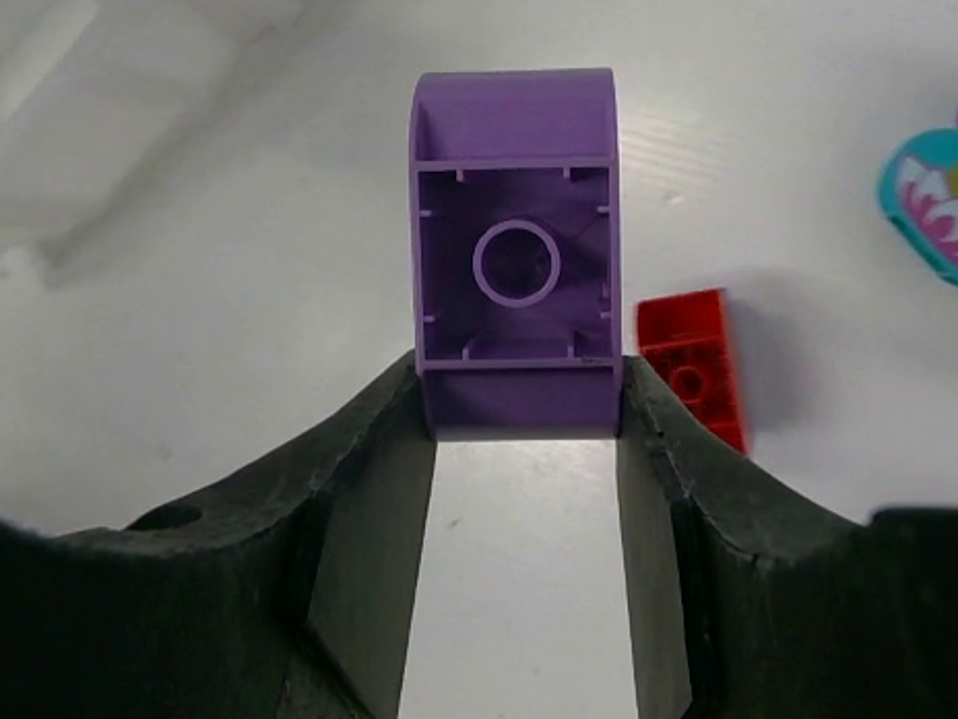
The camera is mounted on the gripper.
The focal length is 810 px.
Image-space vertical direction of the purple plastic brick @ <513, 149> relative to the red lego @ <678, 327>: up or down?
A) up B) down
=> A) up
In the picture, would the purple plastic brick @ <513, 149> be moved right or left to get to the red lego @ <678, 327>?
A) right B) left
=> A) right
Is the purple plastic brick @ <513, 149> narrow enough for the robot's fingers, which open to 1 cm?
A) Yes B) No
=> B) No
